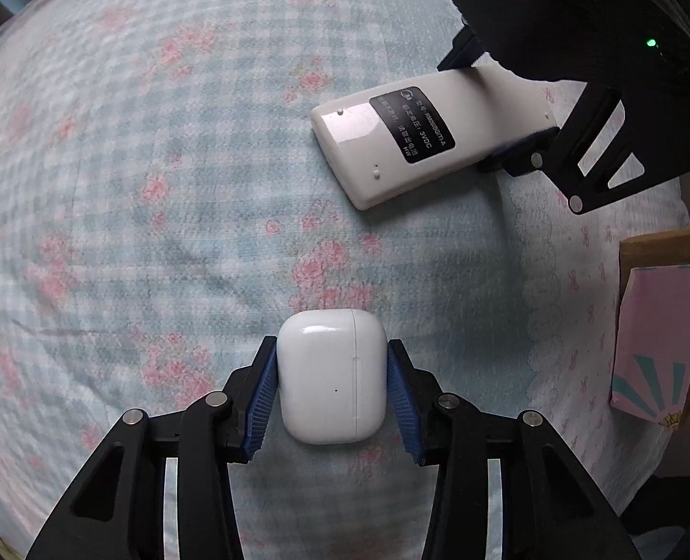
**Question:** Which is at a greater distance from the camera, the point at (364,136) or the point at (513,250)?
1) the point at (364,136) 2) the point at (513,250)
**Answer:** 2)

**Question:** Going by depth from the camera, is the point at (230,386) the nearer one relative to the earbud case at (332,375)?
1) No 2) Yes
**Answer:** 2)

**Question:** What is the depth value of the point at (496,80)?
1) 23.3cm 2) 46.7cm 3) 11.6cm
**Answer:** 3)

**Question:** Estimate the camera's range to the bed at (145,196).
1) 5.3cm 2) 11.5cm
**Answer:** 2)

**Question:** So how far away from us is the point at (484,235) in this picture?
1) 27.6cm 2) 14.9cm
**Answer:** 2)

